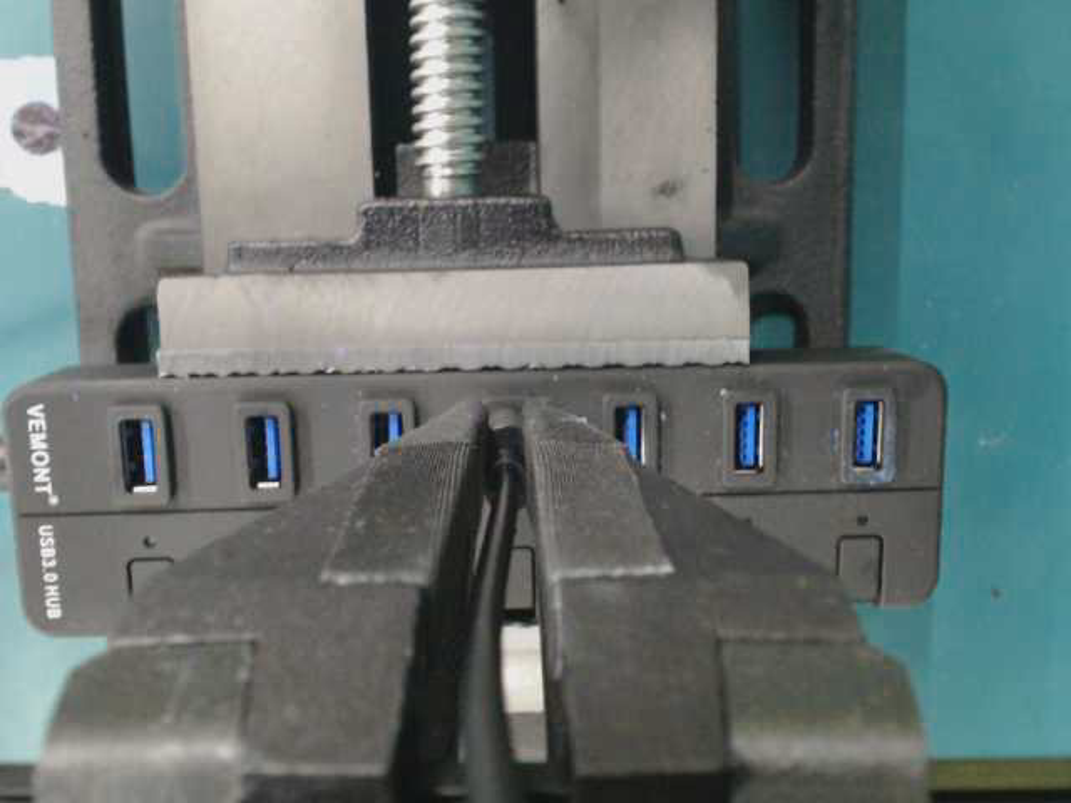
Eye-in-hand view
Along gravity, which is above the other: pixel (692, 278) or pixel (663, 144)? Pixel (692, 278)
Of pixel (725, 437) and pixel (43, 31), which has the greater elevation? Pixel (725, 437)
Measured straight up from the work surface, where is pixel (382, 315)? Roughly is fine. 5 cm
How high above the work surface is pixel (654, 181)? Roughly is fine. 3 cm
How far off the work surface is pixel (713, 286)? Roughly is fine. 5 cm
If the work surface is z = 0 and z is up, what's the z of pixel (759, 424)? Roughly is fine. 5 cm
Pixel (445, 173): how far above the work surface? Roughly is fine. 5 cm
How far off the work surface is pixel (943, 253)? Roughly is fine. 0 cm
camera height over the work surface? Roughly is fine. 24 cm
